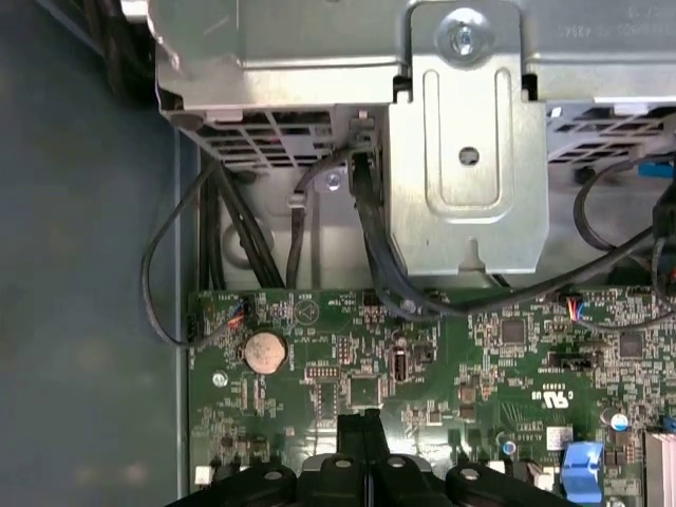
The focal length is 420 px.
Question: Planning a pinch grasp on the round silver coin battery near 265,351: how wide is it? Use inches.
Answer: Around 0.8 in, I'd say.

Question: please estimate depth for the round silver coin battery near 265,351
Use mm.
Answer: Looks like 204 mm.

